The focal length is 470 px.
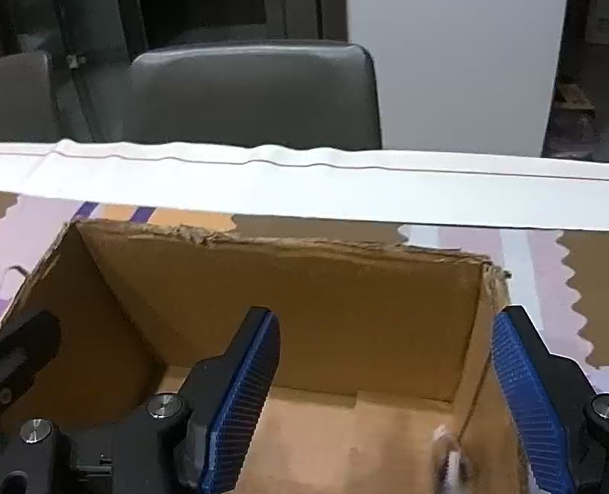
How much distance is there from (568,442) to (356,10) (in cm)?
122.9

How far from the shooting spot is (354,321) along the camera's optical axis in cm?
24.4

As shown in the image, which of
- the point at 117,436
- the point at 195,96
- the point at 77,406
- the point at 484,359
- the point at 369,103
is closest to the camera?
the point at 117,436

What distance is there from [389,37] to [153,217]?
0.916m

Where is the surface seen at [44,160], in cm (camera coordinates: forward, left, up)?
(62.7, 40.2, 11.6)

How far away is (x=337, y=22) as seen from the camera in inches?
45.13

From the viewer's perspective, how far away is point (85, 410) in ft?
0.839

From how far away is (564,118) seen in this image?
1.463m

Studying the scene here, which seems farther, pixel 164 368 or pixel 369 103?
pixel 369 103

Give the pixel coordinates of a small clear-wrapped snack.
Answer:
(451, 483)

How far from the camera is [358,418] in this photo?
11.37 inches

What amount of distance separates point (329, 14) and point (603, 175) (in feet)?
2.996

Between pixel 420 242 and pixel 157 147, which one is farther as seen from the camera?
pixel 157 147

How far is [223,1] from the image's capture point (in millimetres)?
2993

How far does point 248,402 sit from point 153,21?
65.45 inches

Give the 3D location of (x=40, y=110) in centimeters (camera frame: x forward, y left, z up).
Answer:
(74.4, 50.1, 22.9)

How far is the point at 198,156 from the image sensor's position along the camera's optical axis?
571mm

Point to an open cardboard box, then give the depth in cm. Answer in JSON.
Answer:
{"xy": [304, 297], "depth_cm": 23.8}

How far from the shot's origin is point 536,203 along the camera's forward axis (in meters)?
0.440
